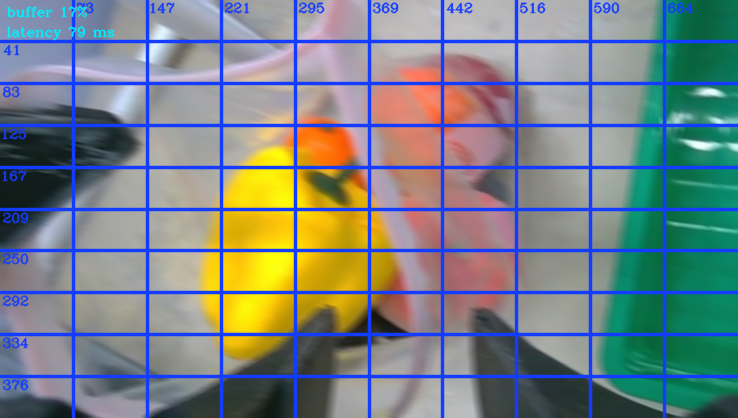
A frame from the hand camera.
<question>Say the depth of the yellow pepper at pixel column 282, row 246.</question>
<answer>7.8 inches</answer>
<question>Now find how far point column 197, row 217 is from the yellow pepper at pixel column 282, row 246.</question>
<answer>13.9 inches</answer>
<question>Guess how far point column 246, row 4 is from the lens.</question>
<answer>21.2 inches</answer>
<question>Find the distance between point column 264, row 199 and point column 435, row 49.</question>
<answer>10.6 inches</answer>
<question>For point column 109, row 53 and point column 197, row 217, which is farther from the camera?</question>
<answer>Point column 109, row 53</answer>
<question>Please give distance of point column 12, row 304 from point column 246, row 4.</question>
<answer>16.7 inches</answer>
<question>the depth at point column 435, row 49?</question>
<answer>16.7 inches</answer>
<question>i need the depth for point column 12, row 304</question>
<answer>7.3 inches</answer>
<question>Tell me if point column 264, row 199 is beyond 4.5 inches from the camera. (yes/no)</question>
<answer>Yes</answer>
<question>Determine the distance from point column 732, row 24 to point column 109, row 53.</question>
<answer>24.6 inches</answer>
